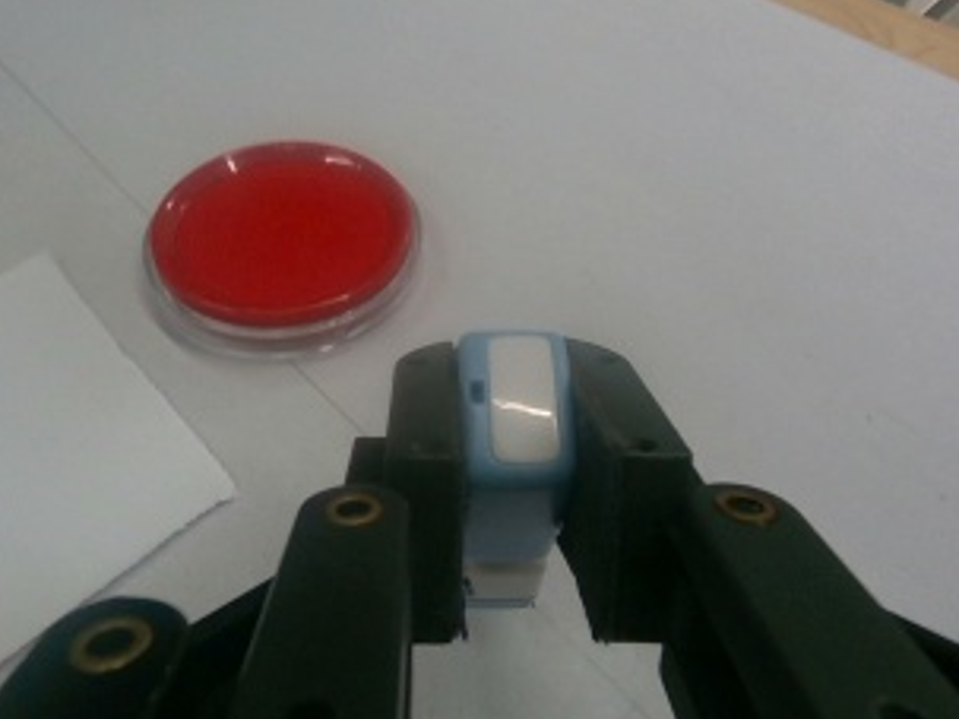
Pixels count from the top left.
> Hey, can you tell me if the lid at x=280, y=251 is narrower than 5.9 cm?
No.
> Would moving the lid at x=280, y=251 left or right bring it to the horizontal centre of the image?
Right.
